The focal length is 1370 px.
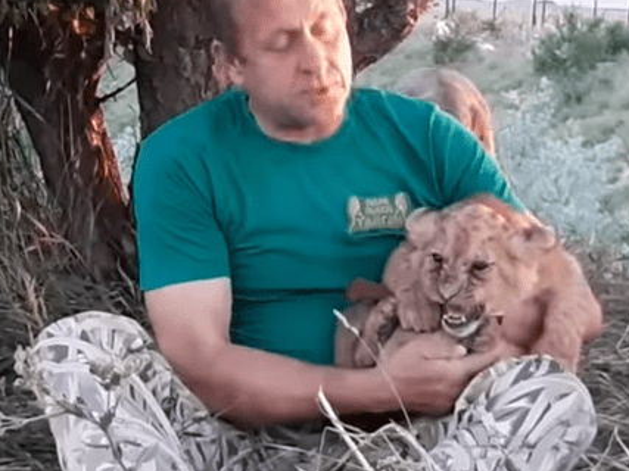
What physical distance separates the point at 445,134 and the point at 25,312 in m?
1.76

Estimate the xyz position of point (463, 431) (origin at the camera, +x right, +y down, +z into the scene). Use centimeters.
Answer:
(27, 35, 243)

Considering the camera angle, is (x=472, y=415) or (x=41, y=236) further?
(x=41, y=236)

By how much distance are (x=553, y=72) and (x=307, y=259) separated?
790 cm

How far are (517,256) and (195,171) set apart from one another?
655mm

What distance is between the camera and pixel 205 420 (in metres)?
2.68

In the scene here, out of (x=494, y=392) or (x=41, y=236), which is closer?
(x=494, y=392)

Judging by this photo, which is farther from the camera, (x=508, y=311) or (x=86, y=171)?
(x=86, y=171)

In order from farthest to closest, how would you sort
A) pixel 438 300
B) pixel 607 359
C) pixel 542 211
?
1. pixel 542 211
2. pixel 607 359
3. pixel 438 300

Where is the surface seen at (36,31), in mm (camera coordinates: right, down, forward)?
(-914, -670, 4515)

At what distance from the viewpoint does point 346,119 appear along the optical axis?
8.81 feet

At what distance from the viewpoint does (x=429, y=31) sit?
10110 mm

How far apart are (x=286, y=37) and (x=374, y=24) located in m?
2.17

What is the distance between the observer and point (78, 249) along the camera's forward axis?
15.1 ft

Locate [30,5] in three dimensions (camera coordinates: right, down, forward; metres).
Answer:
(-0.85, -0.69, 4.09)

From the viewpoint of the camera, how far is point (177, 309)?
2.57m

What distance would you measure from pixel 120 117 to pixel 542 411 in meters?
4.51

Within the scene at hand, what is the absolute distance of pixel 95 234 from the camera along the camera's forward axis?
4.62 m

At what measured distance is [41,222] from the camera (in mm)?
4653

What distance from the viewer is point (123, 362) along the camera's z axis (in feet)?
8.48

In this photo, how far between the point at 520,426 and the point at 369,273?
453 millimetres

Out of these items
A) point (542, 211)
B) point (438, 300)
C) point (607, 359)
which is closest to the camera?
point (438, 300)

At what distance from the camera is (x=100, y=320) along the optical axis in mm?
2756
